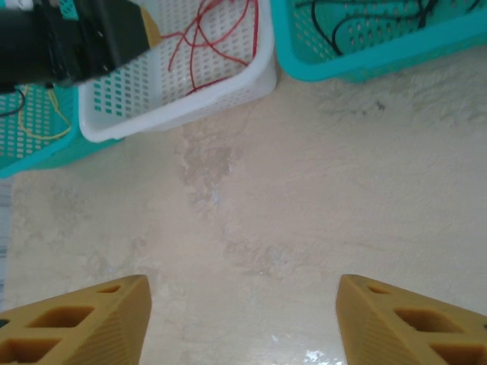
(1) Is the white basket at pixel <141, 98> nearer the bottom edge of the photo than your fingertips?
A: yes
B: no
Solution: B
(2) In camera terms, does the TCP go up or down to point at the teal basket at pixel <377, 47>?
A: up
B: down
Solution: A
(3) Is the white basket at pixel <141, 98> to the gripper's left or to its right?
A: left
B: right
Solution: A
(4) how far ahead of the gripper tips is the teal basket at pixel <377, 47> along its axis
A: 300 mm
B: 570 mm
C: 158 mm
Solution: C
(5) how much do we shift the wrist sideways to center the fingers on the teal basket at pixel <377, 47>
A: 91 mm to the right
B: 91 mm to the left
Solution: A
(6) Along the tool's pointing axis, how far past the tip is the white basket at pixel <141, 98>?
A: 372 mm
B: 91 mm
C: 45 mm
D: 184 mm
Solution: A
